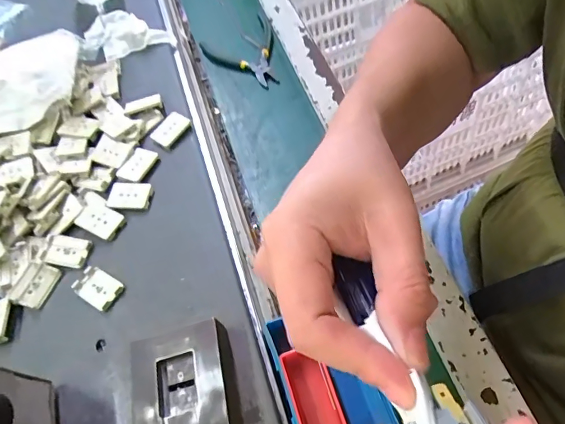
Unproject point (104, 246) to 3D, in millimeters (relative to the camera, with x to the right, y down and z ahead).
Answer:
(-157, 32, 401)

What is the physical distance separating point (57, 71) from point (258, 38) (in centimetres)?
23.8

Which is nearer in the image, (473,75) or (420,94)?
(420,94)

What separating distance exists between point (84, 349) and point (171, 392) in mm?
98

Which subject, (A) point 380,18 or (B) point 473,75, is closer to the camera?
(B) point 473,75

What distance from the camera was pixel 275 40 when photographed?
57.1 centimetres

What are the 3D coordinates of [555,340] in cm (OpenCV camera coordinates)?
(21.2, 10.0, 31.1)

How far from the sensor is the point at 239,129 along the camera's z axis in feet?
1.642

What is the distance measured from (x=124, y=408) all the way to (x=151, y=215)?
16.9 centimetres

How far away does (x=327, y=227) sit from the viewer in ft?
0.541

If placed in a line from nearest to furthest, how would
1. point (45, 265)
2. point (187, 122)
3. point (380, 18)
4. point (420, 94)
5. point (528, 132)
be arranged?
point (420, 94), point (45, 265), point (187, 122), point (528, 132), point (380, 18)

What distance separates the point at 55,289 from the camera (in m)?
0.391

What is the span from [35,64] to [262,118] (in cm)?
22.6

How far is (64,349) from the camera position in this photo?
360mm

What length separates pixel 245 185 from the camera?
0.461 m

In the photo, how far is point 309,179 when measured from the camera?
186 mm

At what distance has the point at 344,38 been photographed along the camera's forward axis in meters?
0.979

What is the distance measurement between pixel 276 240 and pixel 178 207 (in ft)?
0.895

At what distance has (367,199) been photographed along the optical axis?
0.173 metres

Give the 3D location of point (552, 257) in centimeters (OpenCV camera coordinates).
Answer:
(20.5, 3.4, 30.7)

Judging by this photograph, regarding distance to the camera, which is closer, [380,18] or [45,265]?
[45,265]

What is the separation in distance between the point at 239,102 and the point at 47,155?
20.5 cm

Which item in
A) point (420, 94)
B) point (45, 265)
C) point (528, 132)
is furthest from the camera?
point (528, 132)
